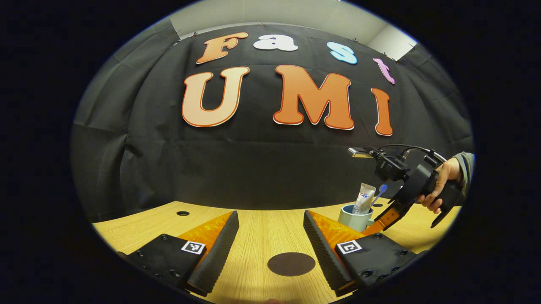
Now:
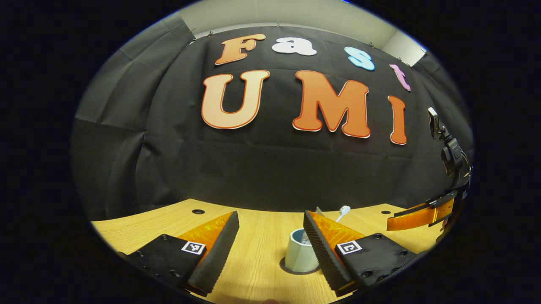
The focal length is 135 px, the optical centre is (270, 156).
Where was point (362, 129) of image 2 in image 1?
[346, 121]
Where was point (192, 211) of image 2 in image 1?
[177, 213]
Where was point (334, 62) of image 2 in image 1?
[315, 57]
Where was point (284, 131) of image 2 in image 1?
[265, 126]
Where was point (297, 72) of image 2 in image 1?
[277, 67]
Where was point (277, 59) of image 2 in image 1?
[258, 56]
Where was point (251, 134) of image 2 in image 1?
[231, 131]
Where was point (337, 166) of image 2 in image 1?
[322, 160]
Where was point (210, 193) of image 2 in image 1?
[194, 194]
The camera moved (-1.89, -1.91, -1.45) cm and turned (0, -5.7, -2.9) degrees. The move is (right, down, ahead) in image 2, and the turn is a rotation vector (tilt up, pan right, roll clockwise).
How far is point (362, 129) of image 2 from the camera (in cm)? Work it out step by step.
Same point in image 1: (346, 121)
Lens distortion: too large to triangulate
Depth by eye ≈ 48.7 cm
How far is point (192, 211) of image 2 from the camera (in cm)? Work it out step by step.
Same point in image 1: (177, 213)
Lens distortion: too large to triangulate
Depth by eye ≈ 49.3 cm
